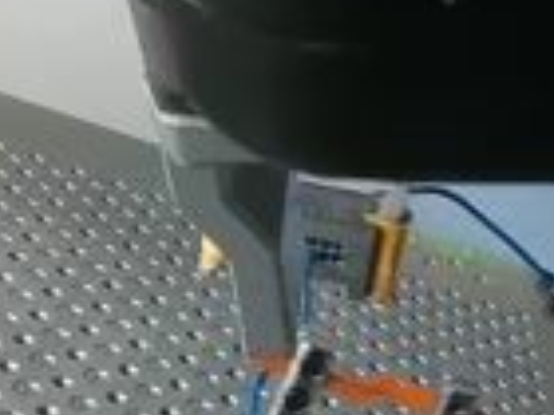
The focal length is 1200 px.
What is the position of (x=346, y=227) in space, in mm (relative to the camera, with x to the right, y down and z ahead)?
(21, 6, 371)

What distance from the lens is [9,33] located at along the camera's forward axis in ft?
3.71

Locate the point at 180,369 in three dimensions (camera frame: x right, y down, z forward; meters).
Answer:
(-0.038, 0.064, 0.480)

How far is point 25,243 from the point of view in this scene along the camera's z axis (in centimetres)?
53.5

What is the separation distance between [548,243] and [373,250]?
36.5 cm

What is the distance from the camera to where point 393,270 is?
379 millimetres

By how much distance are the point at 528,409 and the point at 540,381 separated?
1.23 inches

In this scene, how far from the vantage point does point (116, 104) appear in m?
1.15

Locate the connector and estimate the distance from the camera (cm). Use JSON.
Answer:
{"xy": [350, 243], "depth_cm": 37.2}

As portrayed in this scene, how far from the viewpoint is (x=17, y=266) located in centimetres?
51.5

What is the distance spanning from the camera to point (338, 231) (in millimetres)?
371

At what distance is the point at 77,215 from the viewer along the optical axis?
573 millimetres

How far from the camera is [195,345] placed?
1.638 ft
